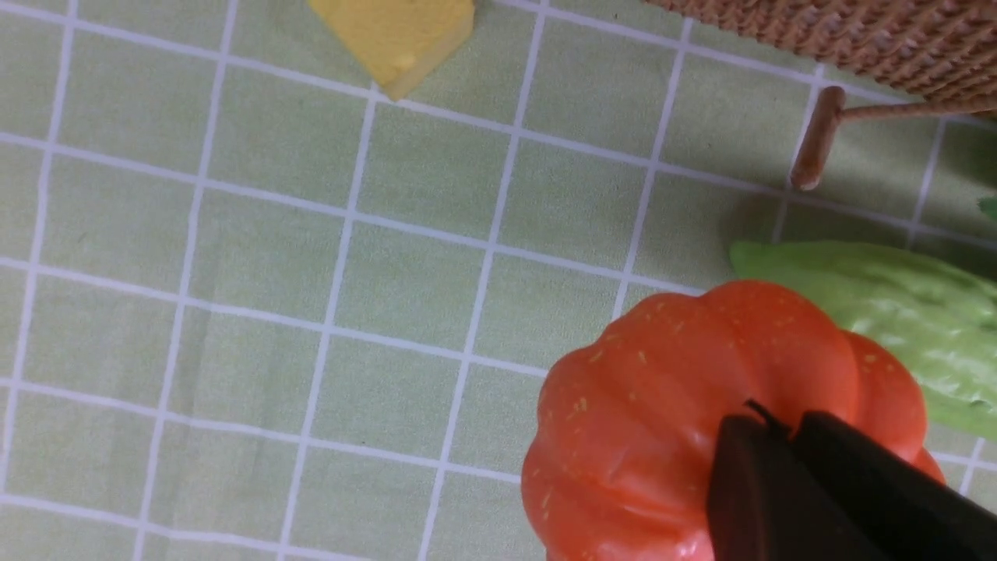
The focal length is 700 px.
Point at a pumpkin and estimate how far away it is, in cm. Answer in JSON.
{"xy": [663, 389], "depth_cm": 11.9}
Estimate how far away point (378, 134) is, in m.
0.230
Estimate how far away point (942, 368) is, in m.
0.205
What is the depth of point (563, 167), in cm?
23.6
